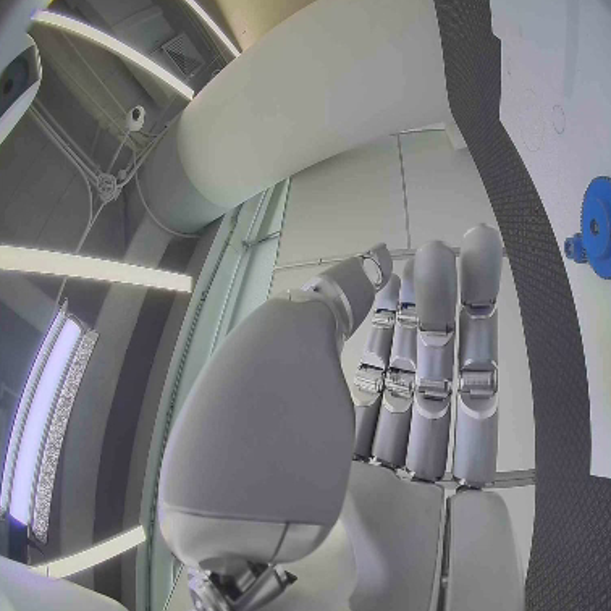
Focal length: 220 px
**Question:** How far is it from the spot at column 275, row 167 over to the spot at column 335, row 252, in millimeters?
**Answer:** 605 millimeters.

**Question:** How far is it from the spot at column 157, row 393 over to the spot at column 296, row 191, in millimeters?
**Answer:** 1485 millimeters.

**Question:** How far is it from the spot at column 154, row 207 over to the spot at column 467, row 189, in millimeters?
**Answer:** 2161 millimeters.

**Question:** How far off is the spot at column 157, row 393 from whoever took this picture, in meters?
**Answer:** 1.157 meters.

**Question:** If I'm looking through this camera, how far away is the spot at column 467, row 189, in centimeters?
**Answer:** 94.6 centimeters.

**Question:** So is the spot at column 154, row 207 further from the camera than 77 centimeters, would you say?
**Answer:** Yes.

